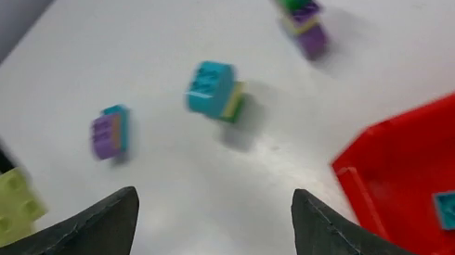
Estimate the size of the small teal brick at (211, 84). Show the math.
Physical span ≈ 5.7 cm
Edge pixels: (201, 113), (219, 63)
Apparent span = √((219 − 201)² + (113 − 63)²) = 53 px
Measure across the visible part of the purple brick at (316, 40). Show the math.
Physical span ≈ 3.2 cm
Edge pixels: (301, 49), (325, 35)
Apparent span = √((325 − 301)² + (49 − 35)²) = 28 px
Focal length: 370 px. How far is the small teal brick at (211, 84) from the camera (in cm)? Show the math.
Depth = focal length × physical span / apparent span = 370 × 5.7 / 53 = 39.8 cm
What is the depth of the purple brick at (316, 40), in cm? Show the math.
Depth = focal length × physical span / apparent span = 370 × 3.2 / 28 = 42.3 cm
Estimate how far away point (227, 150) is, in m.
0.441
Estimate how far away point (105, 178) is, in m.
0.497
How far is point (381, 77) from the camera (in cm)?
39.9
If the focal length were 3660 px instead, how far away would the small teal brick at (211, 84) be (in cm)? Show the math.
Depth = focal length × physical span / apparent span = 3660 × 5.7 / 53 = 393.6 cm
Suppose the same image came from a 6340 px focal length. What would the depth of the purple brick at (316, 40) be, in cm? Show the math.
Depth = focal length × physical span / apparent span = 6340 × 3.2 / 28 = 724.6 cm
